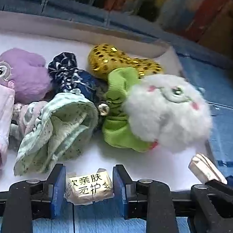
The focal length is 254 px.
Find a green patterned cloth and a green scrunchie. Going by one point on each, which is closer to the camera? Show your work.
Green patterned cloth: at (57, 132), depth ≈ 19.5 cm
Green scrunchie: at (120, 112), depth ≈ 26.0 cm
Compare the depths: 19.5 < 26.0
Closer to the camera: green patterned cloth
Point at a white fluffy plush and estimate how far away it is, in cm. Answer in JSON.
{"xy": [167, 112], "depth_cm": 23.4}
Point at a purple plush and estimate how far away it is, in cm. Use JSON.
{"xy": [21, 73], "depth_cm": 24.1}
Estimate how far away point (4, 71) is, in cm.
23.7
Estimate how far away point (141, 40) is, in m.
0.374
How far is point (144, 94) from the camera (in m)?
0.243
